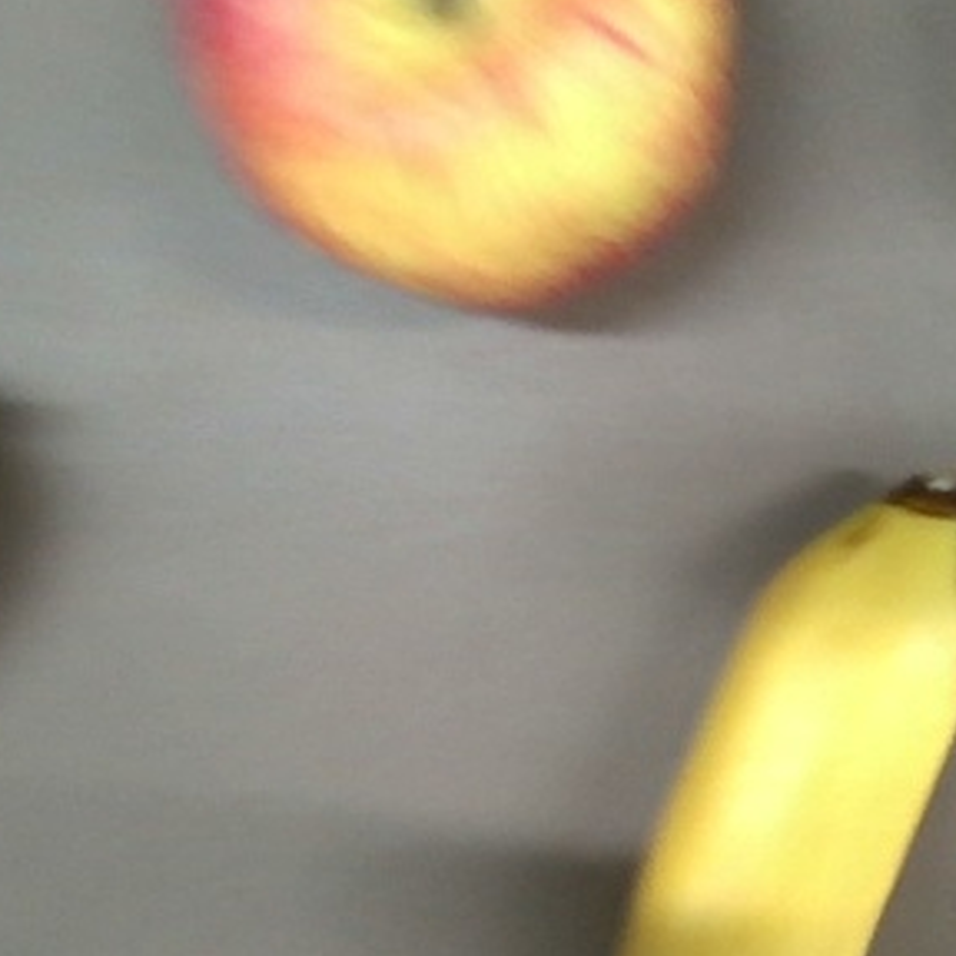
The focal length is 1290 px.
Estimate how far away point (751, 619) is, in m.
0.21
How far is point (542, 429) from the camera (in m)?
0.23
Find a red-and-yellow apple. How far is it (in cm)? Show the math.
Position in the image: (459, 8)
Opposite edges: (184, 54), (731, 54)
Size in pixels = 731 − 184 = 547 px
Actual size ≈ 7.1 cm
Depth = focal length × actual size / size in pixels = 1290 × 7.1 / 547 = 16.7 cm
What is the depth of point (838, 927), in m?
0.20
